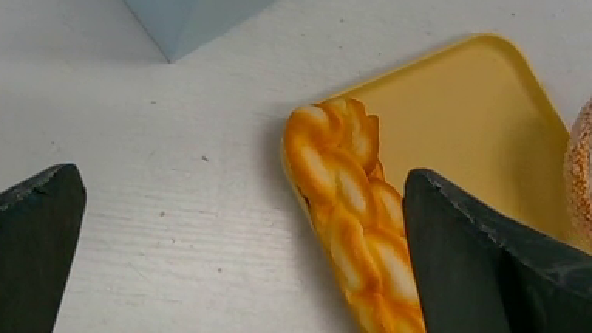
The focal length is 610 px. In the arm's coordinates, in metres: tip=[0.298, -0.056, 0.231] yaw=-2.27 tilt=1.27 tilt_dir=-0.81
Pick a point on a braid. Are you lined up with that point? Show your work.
Braid: at (367, 231)
Spot straight below the gripper: (127, 273)
Offset right in the image ≈ 0.132 m
Offset up in the image ≈ 0.025 m
Image right, in the arm's axes = (cos(yaw), sin(yaw)) = (cos(-2.27), sin(-2.27)) = (-0.644, -0.765)
Image up, in the arm's axes = (-sin(yaw), cos(yaw)) = (0.765, -0.644)
Move = offset right * image right + offset up * image up = 0.132 * (-0.644, -0.765) + 0.025 * (0.765, -0.644) = (-0.066, -0.117) m
New position = tip + move = (0.298, -0.056) + (-0.066, -0.117) = (0.232, -0.173) m
Length of the move = sqrt((-0.066)^2 + (-0.117)^2) = 0.134 m
Lined up (within 0.02 m)? 0.134 >= 0.02, so no
